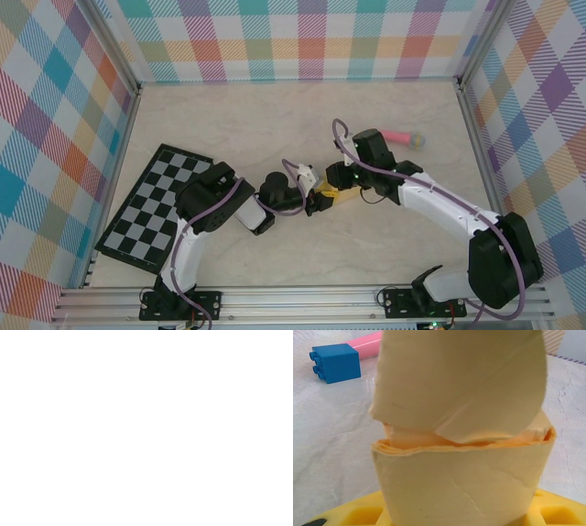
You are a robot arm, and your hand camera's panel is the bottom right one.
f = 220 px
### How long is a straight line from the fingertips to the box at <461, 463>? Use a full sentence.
The gap between the jaw tips and the box at <461, 463> is about 2.0in.

